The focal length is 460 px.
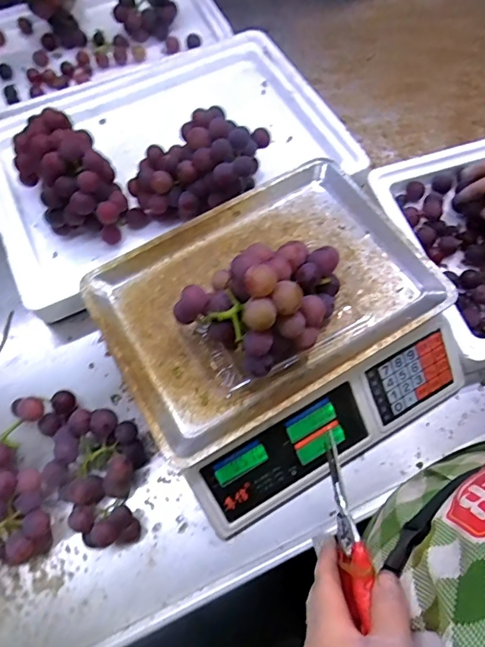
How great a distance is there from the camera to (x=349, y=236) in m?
0.52

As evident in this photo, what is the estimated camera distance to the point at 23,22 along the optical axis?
803 mm

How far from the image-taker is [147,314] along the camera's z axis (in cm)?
50.2

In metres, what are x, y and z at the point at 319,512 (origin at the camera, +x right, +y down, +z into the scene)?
(0.083, 0.203, 0.496)

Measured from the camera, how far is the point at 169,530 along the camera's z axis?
0.50 metres

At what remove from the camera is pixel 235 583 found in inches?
18.71

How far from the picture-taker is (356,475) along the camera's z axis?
517mm

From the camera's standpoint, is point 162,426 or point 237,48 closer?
point 162,426

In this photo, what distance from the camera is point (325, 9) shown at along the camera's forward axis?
0.77 m

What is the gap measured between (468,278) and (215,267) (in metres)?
0.32

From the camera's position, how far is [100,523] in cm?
46.8

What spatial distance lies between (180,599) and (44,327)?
0.36m

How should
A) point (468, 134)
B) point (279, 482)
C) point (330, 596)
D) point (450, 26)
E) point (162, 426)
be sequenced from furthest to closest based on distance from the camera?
point (450, 26), point (468, 134), point (279, 482), point (162, 426), point (330, 596)

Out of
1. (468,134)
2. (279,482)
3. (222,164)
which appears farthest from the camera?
(468,134)

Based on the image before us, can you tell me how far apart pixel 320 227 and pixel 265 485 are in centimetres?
29.2

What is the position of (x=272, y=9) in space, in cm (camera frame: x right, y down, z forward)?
(5.2, -53.6, 78.9)

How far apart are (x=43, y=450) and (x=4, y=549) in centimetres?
10.9

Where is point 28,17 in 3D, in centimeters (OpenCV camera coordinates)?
(-37.2, -53.1, 80.1)

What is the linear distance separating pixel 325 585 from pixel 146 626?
0.753ft

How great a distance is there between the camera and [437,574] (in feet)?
0.95

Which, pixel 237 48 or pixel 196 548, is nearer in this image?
pixel 196 548

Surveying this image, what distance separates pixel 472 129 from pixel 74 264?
23.60 inches

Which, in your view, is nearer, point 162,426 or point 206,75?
point 162,426
